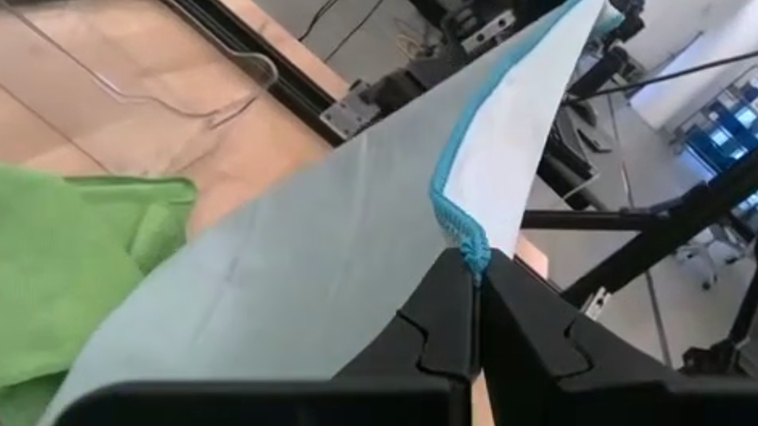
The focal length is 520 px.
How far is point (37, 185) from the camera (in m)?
0.34
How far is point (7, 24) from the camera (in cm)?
49.4
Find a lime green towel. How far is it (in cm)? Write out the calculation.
Position in the image: (37, 245)
Opposite edges: (34, 421), (53, 176)
Apparent span = sqrt((53 - 34)^2 + (421 - 176)^2) = 246 px
Real span: about 15.4 cm
Depth = focal length * real span / apparent span = 520 * 15.4 / 246 = 32.6 cm
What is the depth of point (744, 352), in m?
0.76
